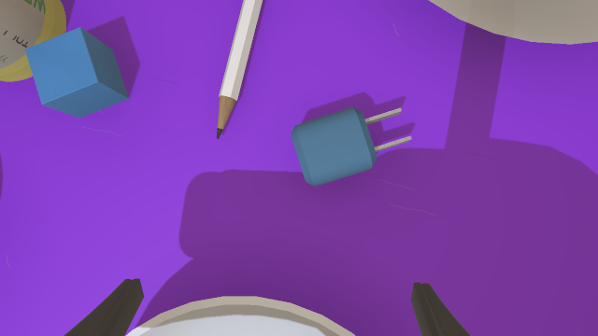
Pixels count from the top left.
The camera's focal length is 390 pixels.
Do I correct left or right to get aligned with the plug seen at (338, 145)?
right
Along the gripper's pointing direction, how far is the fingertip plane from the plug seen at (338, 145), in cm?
4.4
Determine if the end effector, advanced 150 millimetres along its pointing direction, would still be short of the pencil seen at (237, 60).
no
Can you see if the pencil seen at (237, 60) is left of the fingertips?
yes
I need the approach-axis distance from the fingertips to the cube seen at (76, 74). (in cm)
6.3
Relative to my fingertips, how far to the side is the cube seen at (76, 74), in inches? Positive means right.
-3.5
